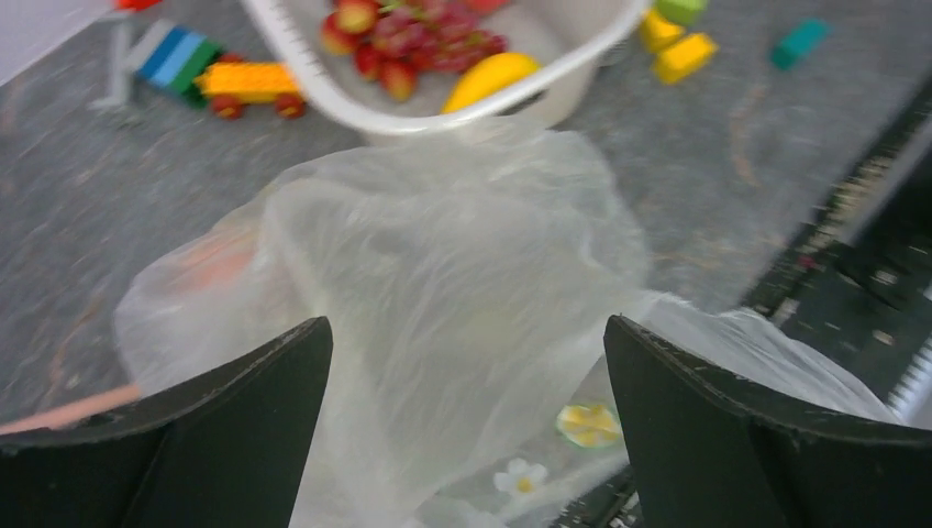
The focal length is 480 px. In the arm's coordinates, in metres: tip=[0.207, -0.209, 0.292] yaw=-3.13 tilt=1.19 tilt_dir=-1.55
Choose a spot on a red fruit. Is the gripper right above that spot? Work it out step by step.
Red fruit: pixel (399, 76)
Where the gripper would land: (478, 385)
Gap right in the picture ≈ -0.073 m
Gap up in the picture ≈ 0.285 m
Picture right, in the arm's axes = (cos(yaw), sin(yaw)) = (cos(-3.13), sin(-3.13)) = (-1.000, -0.012)
Picture up, in the arm's axes = (-sin(yaw), cos(yaw)) = (0.012, -1.000)
Move = gap right * picture right + gap up * picture up = -0.073 * (-1.000, -0.012) + 0.285 * (0.012, -1.000) = (0.076, -0.284) m
Goal = tip + move = (0.207, -0.209) + (0.076, -0.284) = (0.283, -0.493) m
Length of the move = sqrt(0.076^2 + (-0.284)^2) = 0.294 m
Lined up (within 0.02 m)? 0.294 >= 0.02, so no
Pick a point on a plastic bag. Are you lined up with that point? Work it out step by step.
Plastic bag: pixel (735, 340)
Where the gripper would land: (478, 385)
Gap right in the picture ≈ 0.226 m
Gap up in the picture ≈ 0.035 m
Picture right, in the arm's axes = (cos(yaw), sin(yaw)) = (cos(-3.13), sin(-3.13)) = (-1.000, -0.012)
Picture up, in the arm's axes = (-sin(yaw), cos(yaw)) = (0.012, -1.000)
Move = gap right * picture right + gap up * picture up = 0.226 * (-1.000, -0.012) + 0.035 * (0.012, -1.000) = (-0.226, -0.038) m
Goal = tip + move = (0.207, -0.209) + (-0.226, -0.038) = (-0.019, -0.247) m
Length of the move = sqrt((-0.226)^2 + (-0.038)^2) = 0.229 m
Lined up (within 0.02 m)? 0.229 >= 0.02, so no
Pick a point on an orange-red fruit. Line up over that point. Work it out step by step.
Orange-red fruit: pixel (354, 26)
Where the gripper would land: (478, 385)
Gap right in the picture ≈ -0.106 m
Gap up in the picture ≈ 0.300 m
Picture right, in the arm's axes = (cos(yaw), sin(yaw)) = (cos(-3.13), sin(-3.13)) = (-1.000, -0.012)
Picture up, in the arm's axes = (-sin(yaw), cos(yaw)) = (0.012, -1.000)
Move = gap right * picture right + gap up * picture up = -0.106 * (-1.000, -0.012) + 0.300 * (0.012, -1.000) = (0.110, -0.299) m
Goal = tip + move = (0.207, -0.209) + (0.110, -0.299) = (0.317, -0.508) m
Length of the move = sqrt(0.110^2 + (-0.299)^2) = 0.319 m
Lined up already (within 0.02 m)? 0.319 >= 0.02, so no
